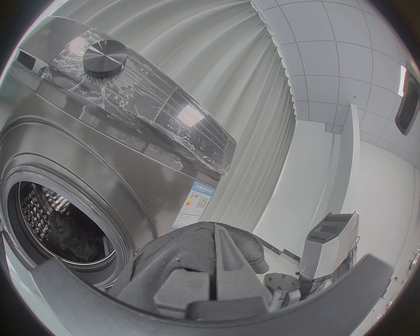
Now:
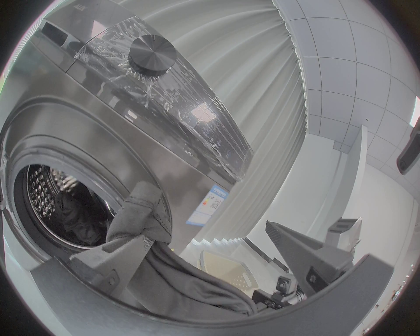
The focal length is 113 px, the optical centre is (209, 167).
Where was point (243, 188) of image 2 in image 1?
[240, 184]
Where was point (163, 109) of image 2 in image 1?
[119, 107]
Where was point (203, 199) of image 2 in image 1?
[185, 199]
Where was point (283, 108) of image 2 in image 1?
[268, 98]
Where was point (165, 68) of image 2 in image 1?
[116, 67]
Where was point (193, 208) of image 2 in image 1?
[175, 210]
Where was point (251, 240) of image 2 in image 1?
[257, 234]
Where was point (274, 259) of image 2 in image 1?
[284, 250]
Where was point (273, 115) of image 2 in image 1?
[259, 105]
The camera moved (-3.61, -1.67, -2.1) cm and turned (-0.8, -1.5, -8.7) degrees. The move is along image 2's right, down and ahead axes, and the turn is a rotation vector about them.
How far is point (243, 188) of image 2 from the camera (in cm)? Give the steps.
Match in image 1: (240, 184)
Lens distortion: small
With the camera's turn undone = (240, 184) rotated by (0.8, 1.5, 8.7) degrees = (240, 187)
Parallax in x = 240 - 243 = -3 px, too small to triangulate
Depth by eye: about 119.1 cm
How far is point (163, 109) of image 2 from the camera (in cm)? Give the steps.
Match in image 1: (119, 107)
Lens distortion: too large to triangulate
Depth by eye: about 12.7 cm
